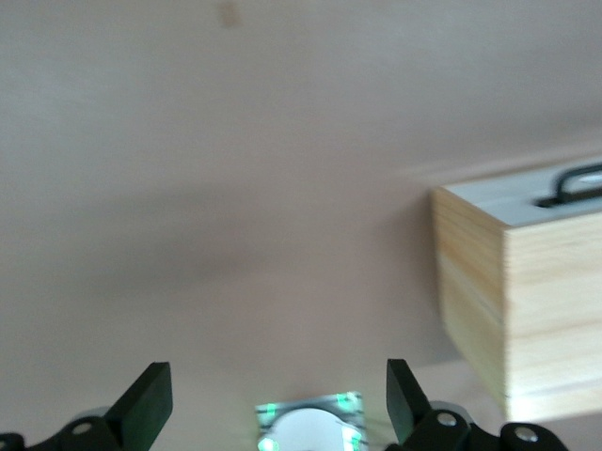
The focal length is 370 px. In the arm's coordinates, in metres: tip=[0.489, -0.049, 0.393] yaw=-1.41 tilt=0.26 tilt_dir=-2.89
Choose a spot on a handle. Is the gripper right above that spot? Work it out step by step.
Handle: at (562, 197)
Spot straight below the gripper: (289, 179)
Offset right in the image ≈ 0.294 m
Offset up in the image ≈ 0.008 m (as if seen from straight overhead; perspective puts the point's pixel below the landing spot)
Image right, in the arm's axes = (cos(yaw), sin(yaw)) = (cos(-1.41), sin(-1.41)) = (0.160, -0.987)
Image up, in the arm's axes = (-sin(yaw), cos(yaw)) = (0.987, 0.160)
Move = offset right * image right + offset up * image up = 0.294 * (0.160, -0.987) + 0.008 * (0.987, 0.160) = (0.055, -0.289) m
Goal = tip + move = (0.489, -0.049) + (0.055, -0.289) = (0.544, -0.338) m
Distance to move = sqrt(0.055^2 + (-0.289)^2) = 0.294 m
Lined up (within 0.02 m)? 0.294 >= 0.02, so no
